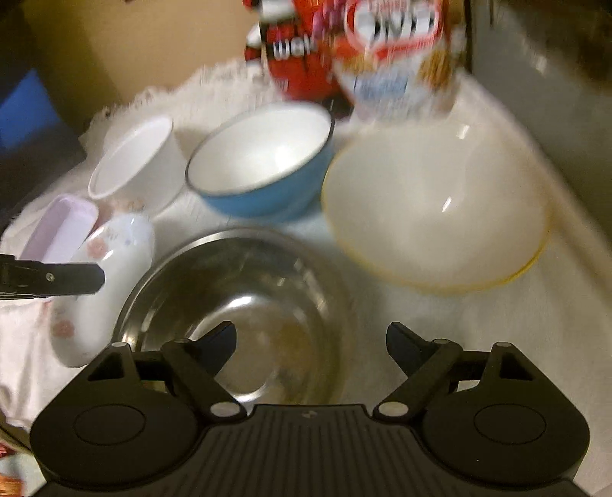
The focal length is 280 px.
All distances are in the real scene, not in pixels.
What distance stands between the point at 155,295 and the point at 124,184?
0.164 m

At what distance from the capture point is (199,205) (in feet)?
1.075

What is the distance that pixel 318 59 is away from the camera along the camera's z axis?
0.917 ft

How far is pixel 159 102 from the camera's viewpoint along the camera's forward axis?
1.340 ft

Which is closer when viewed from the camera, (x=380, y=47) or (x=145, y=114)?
(x=380, y=47)

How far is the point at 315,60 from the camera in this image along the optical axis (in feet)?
0.921

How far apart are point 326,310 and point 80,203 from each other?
454mm

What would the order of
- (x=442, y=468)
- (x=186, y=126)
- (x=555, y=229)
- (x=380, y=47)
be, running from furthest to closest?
(x=186, y=126), (x=380, y=47), (x=555, y=229), (x=442, y=468)

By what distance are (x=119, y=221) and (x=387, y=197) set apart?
1.007ft

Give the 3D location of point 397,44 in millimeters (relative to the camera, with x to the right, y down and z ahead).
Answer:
(101, -241, 250)

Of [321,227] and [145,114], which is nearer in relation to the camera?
[321,227]

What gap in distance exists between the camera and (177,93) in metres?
0.405

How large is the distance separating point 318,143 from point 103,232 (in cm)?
28.5

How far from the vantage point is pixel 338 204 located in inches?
7.42

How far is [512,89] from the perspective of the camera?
8.57 inches

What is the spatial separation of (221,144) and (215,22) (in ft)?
0.857

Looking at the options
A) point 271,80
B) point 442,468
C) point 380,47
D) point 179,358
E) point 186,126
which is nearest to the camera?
point 442,468

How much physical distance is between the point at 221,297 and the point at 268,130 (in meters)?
0.185

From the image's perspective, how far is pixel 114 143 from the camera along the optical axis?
413 millimetres

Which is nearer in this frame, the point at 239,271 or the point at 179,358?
the point at 179,358

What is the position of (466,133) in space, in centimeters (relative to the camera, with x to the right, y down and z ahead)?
(12.8, -9.9, 19.2)

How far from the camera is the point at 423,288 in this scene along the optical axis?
5.54 inches

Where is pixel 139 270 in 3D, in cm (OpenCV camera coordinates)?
(-18.6, 1.6, 27.7)
